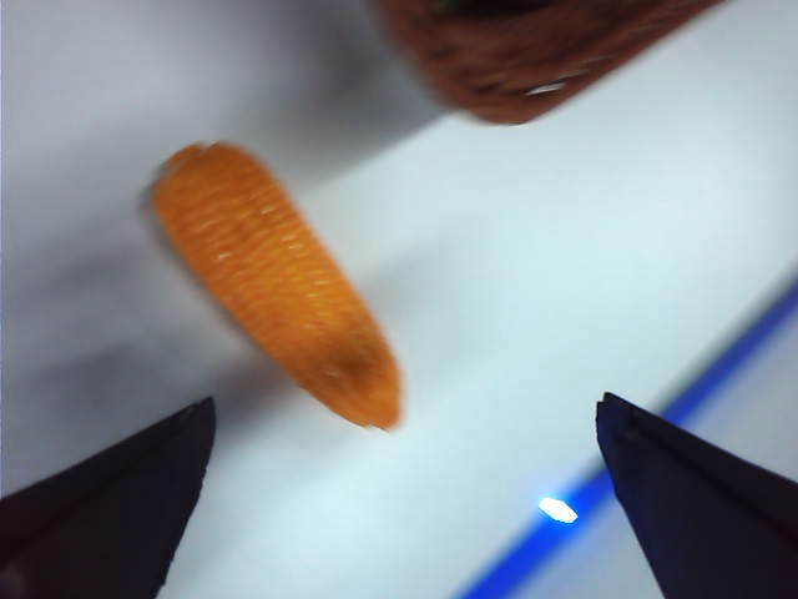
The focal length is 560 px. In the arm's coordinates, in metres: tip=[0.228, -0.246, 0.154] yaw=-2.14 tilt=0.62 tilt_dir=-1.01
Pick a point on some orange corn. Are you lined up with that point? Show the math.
Orange corn: at (228, 217)
Spot straight below the gripper: (343, 415)
Error right in the picture ≈ -0.044 m
Error up in the picture ≈ 0.069 m
Picture right, in the arm's axes = (cos(yaw), sin(yaw)) = (cos(-2.14), sin(-2.14)) = (-0.539, -0.842)
Picture up, in the arm's axes = (-sin(yaw), cos(yaw)) = (0.842, -0.539)
Move = error right * picture right + error up * picture up = -0.044 * (-0.539, -0.842) + 0.069 * (0.842, -0.539) = (0.082, 0.000) m
New position = tip + move = (0.228, -0.246) + (0.082, 0.000) = (0.310, -0.246) m
Length of the move = sqrt(0.082^2 + 0.000^2) = 0.082 m
Lined up (within 0.02 m)? 0.082 >= 0.02, so no
